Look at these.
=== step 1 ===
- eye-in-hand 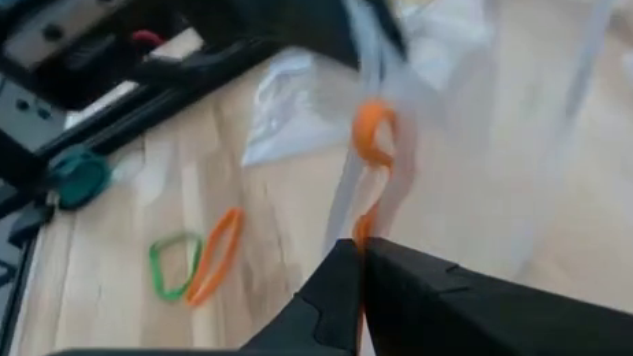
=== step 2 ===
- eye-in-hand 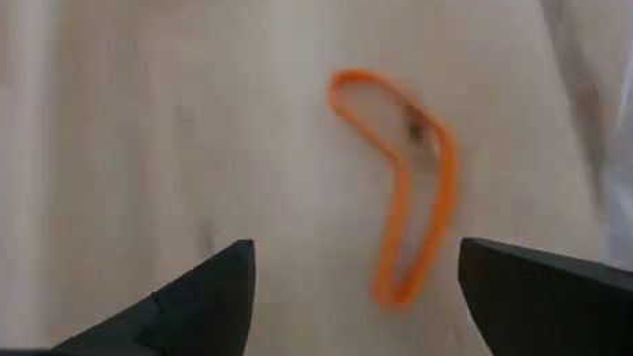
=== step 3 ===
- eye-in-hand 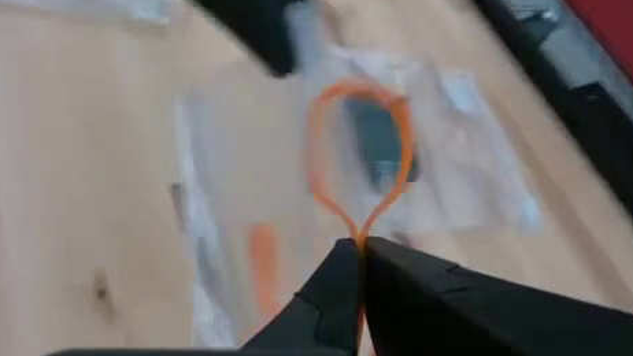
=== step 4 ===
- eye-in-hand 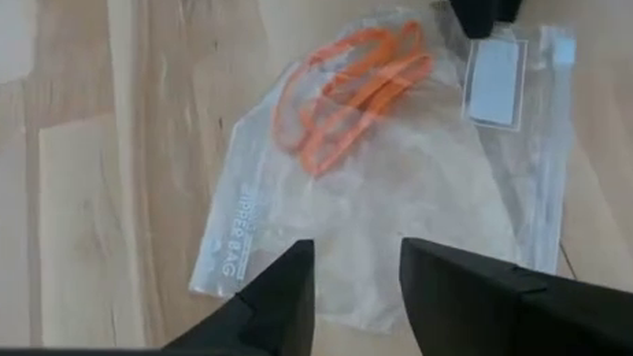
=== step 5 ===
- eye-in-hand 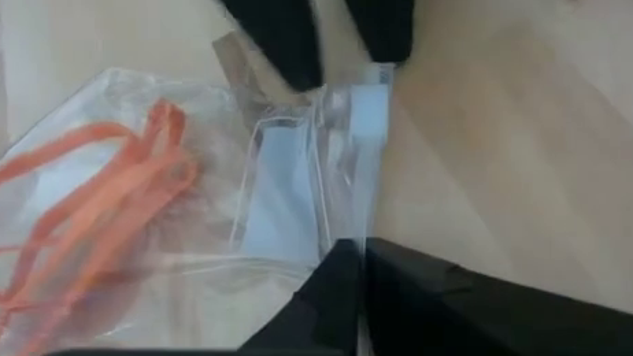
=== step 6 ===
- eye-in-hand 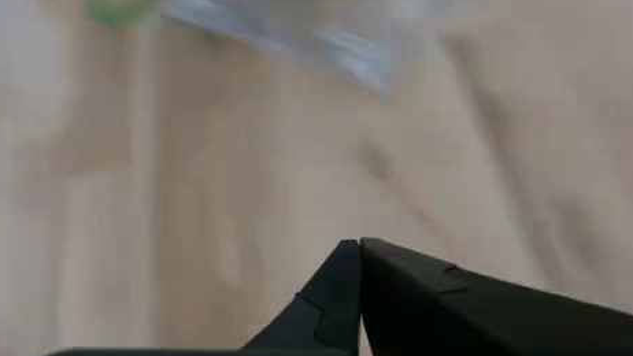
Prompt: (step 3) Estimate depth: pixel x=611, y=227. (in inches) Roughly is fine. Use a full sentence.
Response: The distance between the lens and pixel x=611, y=227 is 15 inches.

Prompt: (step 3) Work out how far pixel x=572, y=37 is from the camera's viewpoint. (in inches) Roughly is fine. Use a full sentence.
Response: The z-distance from the camera to pixel x=572, y=37 is 49 inches.

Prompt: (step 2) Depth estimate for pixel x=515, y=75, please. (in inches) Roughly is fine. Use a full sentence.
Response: Relative to the camera, pixel x=515, y=75 sits at a depth of 6 inches.

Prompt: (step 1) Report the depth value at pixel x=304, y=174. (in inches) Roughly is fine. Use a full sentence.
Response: The depth of pixel x=304, y=174 is 14 inches.

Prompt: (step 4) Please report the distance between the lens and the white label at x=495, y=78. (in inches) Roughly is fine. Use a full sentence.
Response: Measured from the camera, the white label at x=495, y=78 is 9 inches away.

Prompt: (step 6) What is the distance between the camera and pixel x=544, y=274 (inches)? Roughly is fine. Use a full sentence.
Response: Pixel x=544, y=274 sits 7 inches from the camera.

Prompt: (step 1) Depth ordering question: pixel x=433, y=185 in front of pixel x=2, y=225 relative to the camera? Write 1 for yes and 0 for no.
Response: 1

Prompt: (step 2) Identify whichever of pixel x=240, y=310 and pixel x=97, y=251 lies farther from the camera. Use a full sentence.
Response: Comparing pixel x=240, y=310 with pixel x=97, y=251, the object at greater depth is pixel x=97, y=251.

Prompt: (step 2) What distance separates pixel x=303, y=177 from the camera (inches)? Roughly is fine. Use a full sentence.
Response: The estimated depth of pixel x=303, y=177 from the camera is 6 inches.

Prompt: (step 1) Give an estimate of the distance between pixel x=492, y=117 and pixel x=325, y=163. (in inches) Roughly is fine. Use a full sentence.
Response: The 3D distance between pixel x=492, y=117 and pixel x=325, y=163 comes to 5 inches.

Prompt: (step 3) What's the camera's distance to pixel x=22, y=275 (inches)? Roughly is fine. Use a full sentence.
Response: Seen from the camera, pixel x=22, y=275 lies at a depth of 9 inches.

